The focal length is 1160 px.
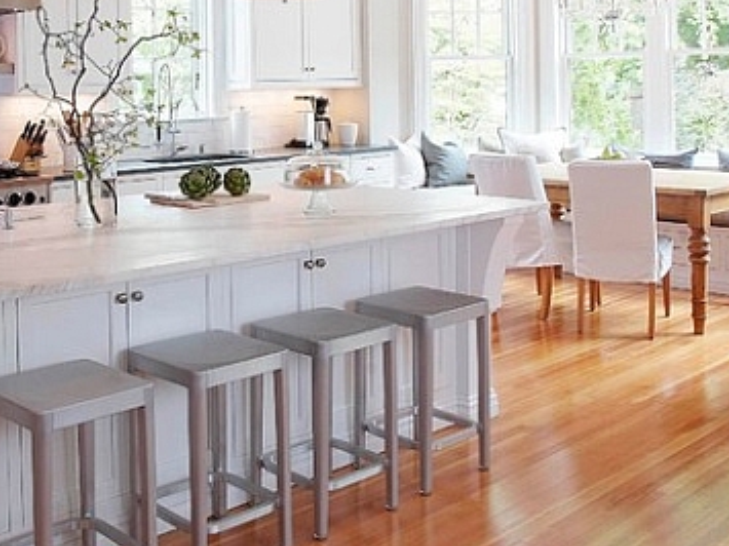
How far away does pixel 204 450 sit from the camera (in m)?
3.19

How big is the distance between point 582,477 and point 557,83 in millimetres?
5259

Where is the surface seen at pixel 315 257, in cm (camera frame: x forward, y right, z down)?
(399, -17, -5)

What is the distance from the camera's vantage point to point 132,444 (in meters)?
3.10

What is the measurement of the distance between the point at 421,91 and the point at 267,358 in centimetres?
559

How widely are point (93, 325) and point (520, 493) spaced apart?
1568 mm

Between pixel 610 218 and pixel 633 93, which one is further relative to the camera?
pixel 633 93

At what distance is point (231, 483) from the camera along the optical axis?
3.61m

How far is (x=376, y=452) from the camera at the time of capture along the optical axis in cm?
421

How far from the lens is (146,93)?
24.2ft

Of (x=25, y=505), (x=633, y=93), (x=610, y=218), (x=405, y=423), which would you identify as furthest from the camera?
(x=633, y=93)

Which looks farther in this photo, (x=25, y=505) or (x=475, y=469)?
(x=475, y=469)

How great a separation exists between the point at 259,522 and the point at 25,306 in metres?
1.08

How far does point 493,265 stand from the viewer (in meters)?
4.54

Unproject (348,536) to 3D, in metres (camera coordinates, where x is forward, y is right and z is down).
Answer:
(3.60, -0.05, 0.81)

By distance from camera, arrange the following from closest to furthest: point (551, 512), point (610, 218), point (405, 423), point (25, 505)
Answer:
point (25, 505)
point (551, 512)
point (405, 423)
point (610, 218)

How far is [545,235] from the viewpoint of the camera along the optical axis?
6.39 meters

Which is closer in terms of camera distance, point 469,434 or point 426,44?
point 469,434

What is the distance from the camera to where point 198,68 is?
7.75m

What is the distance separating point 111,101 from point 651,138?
3.87 metres

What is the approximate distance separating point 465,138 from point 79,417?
20.9 feet

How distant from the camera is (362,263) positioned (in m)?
4.18

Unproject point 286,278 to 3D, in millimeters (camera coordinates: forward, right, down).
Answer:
(3904, -264, 17)
